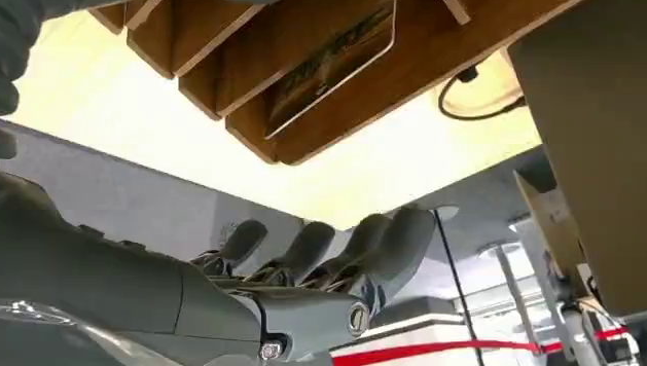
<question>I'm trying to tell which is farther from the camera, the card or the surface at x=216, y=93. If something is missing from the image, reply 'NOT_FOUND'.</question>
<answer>surface at x=216, y=93</answer>
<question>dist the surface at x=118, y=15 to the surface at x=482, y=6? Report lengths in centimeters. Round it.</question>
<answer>14</answer>
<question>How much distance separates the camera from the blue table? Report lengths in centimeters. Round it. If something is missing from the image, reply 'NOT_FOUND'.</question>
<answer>NOT_FOUND</answer>
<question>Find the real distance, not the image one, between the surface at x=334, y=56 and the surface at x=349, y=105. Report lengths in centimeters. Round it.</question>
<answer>3</answer>
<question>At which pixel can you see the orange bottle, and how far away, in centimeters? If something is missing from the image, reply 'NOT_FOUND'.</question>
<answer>NOT_FOUND</answer>
